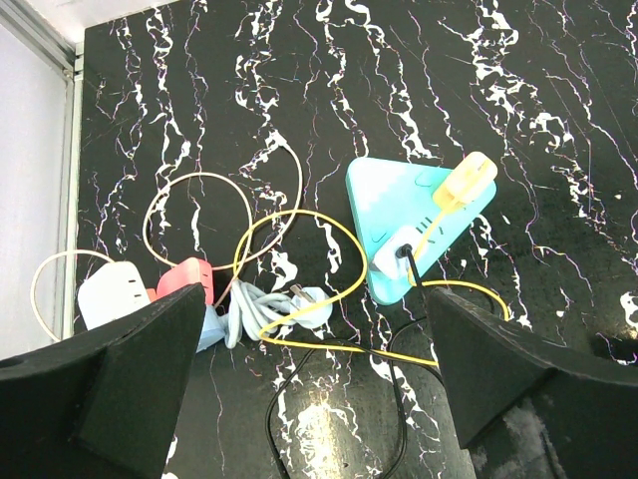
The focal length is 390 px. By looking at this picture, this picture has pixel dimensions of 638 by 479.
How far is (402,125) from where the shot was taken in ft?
1.372

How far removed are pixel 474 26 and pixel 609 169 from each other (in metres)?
0.217

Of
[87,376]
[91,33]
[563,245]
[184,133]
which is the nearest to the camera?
[87,376]

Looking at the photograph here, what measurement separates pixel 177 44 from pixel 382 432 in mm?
522

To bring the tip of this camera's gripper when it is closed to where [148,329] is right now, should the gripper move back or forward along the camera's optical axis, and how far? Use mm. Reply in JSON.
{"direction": "back", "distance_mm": 49}

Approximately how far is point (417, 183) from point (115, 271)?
10.36 inches

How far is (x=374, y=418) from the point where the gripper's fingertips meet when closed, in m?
0.235

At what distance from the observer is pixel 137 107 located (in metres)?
0.490

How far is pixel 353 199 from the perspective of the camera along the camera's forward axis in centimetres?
35.4

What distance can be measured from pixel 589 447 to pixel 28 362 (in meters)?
0.100

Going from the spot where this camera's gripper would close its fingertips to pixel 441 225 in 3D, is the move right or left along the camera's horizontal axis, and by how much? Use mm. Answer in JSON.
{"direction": "right", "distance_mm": 109}

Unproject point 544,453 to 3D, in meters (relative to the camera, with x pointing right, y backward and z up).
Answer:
(0.043, -0.074, -0.041)

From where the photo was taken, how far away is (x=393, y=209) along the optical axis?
0.346 meters

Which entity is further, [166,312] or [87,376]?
[166,312]

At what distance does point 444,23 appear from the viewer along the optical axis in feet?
1.471

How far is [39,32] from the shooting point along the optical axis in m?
0.524

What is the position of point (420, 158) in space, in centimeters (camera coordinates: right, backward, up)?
(10.4, -40.3, 8.8)

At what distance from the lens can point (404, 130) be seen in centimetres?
41.6

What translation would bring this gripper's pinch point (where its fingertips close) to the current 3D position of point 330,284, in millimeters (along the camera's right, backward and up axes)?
(12, -230, -21)

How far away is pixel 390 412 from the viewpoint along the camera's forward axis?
336 mm

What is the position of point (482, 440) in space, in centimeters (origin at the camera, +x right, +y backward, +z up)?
(4.2, -10.0, -5.1)

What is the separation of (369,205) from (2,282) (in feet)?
1.317

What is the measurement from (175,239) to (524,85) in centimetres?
40.8

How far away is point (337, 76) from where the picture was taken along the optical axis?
45.2cm

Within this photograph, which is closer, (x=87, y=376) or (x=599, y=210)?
(x=87, y=376)

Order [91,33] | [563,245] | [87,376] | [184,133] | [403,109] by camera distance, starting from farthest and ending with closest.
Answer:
[91,33] → [184,133] → [403,109] → [563,245] → [87,376]
